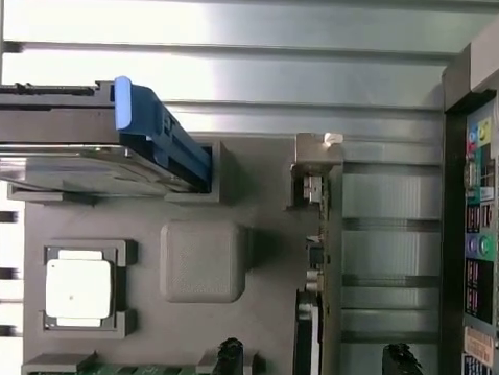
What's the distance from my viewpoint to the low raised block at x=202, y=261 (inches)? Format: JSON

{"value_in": 5.6}

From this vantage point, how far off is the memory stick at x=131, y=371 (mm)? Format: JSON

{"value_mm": 269}

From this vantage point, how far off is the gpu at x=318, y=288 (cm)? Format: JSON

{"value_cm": 20.9}

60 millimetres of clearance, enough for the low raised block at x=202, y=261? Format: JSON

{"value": true}

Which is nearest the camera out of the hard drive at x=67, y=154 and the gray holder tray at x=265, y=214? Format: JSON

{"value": "hard drive"}

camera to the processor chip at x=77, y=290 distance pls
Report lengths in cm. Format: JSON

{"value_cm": 26.4}

